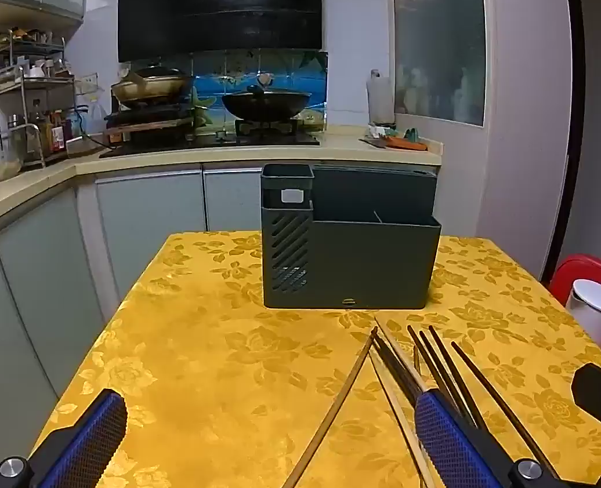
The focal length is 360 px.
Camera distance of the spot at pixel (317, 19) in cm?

~127.0 cm

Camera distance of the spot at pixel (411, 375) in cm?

~31.8 cm

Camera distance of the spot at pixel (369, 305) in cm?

~43.6 cm

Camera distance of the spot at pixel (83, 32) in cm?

~124.1 cm

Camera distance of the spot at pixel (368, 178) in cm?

~41.7 cm

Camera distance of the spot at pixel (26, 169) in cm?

~103.2 cm

